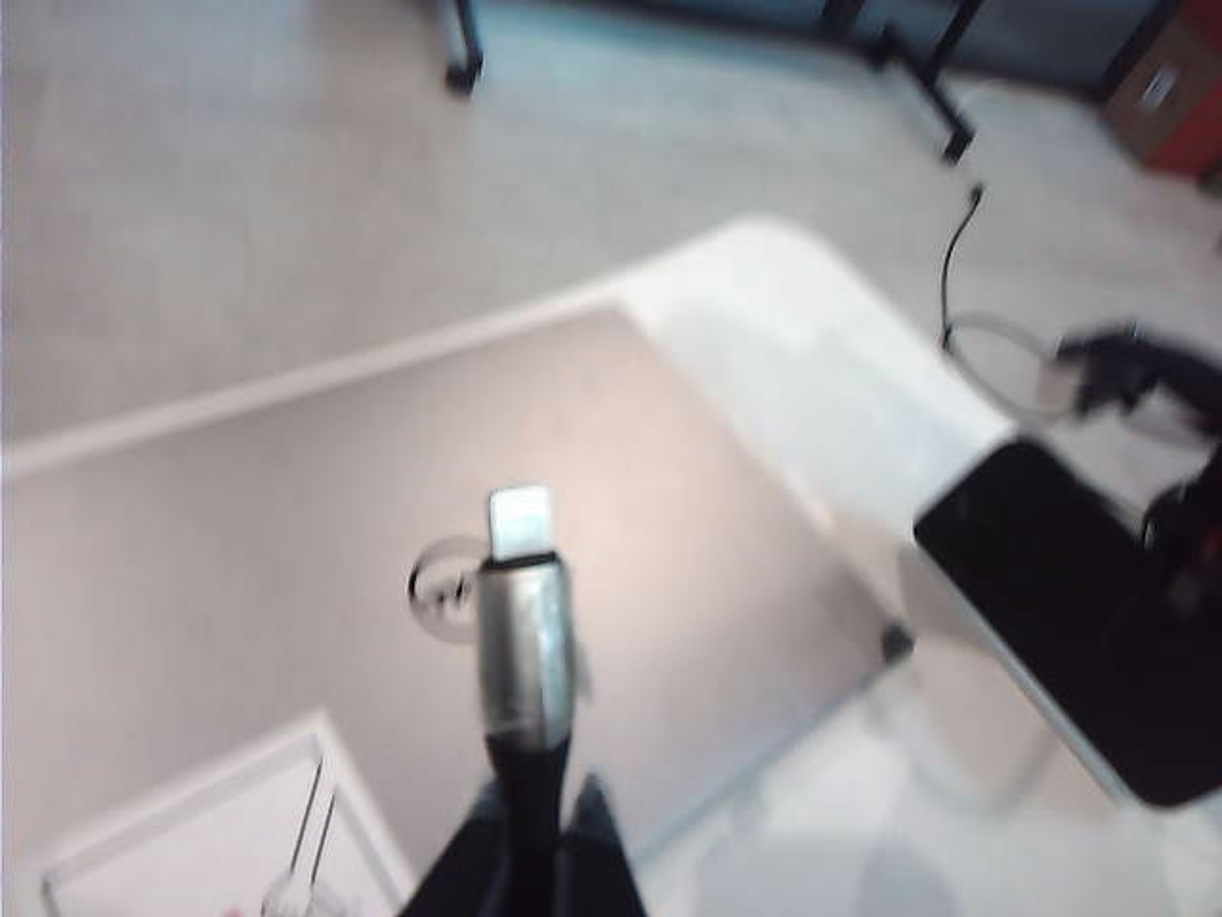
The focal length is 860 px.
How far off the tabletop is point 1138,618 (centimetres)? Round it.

7 cm.

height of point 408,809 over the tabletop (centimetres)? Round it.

0 cm.

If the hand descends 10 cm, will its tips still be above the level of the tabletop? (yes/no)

Yes.

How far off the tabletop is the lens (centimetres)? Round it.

29 cm.

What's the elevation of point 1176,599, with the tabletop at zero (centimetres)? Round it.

9 cm.

